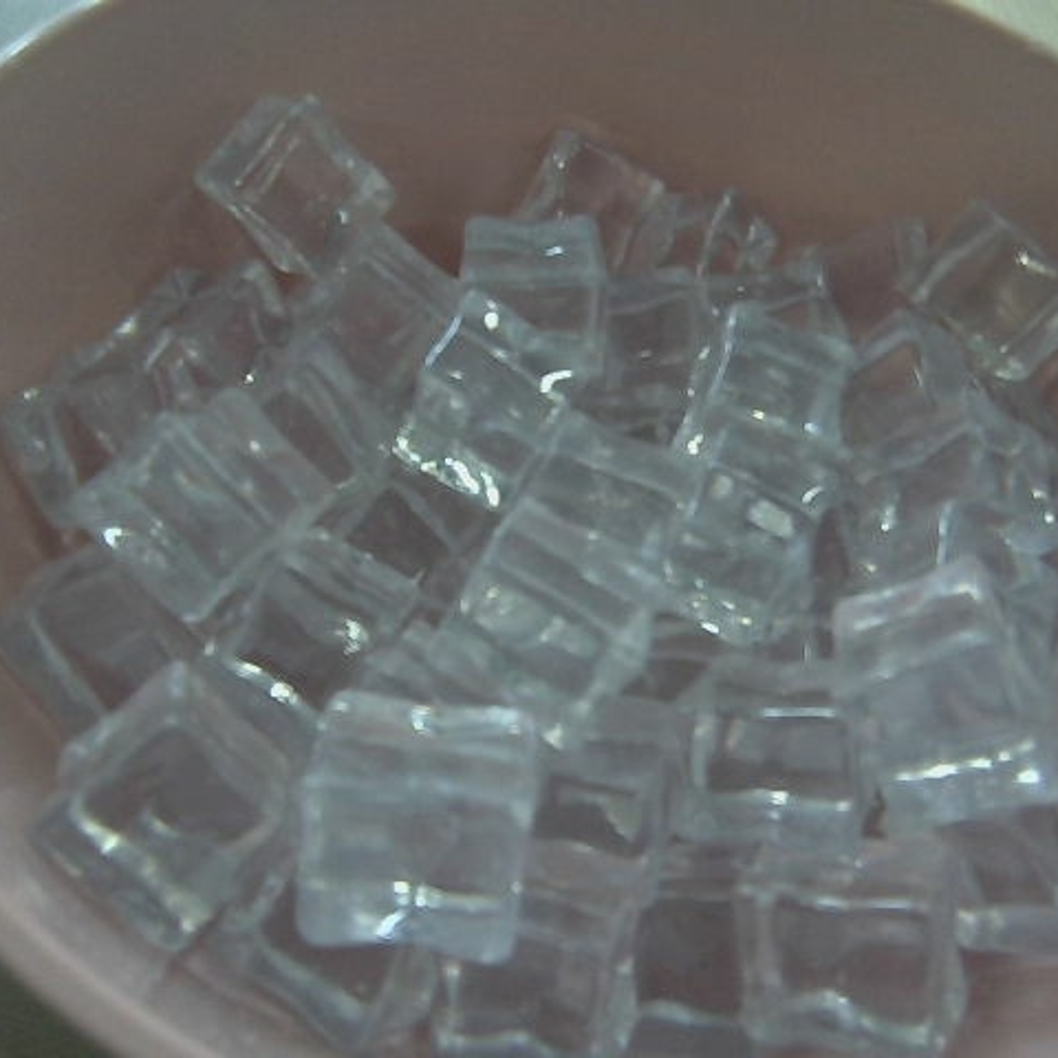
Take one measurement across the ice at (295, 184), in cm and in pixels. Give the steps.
Real size ≈ 2.4 cm
Edge pixels: (248, 230), (343, 138)
Size in pixels = √((343 - 248)² + (230 - 138)²) = 132 px
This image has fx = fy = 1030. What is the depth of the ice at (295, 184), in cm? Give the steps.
Depth = focal length · real size / size in pixels = 1030 · 2.4 / 132 = 18.7 cm
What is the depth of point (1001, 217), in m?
0.183
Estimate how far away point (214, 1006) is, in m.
0.118
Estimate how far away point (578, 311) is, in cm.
17.4
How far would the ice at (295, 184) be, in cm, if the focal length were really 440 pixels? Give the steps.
Depth = focal length · real size / size in pixels = 440 · 2.4 / 132 = 8.0 cm
